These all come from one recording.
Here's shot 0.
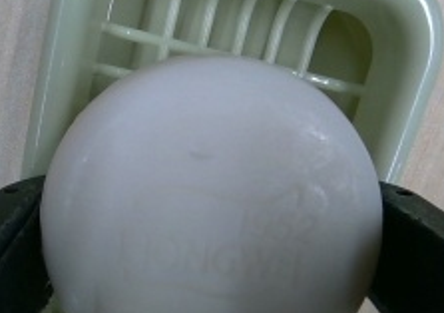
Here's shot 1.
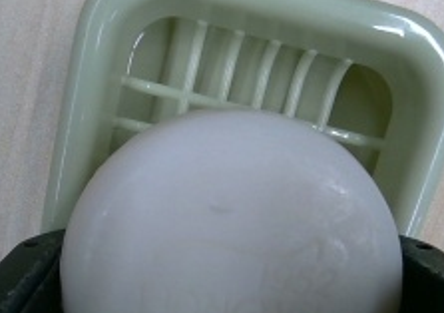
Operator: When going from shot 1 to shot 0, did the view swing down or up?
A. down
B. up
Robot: A
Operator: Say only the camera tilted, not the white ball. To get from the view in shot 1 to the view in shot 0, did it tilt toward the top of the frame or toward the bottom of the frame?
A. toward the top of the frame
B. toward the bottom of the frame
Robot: B
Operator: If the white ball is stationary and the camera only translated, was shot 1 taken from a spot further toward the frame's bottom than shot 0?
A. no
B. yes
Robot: A
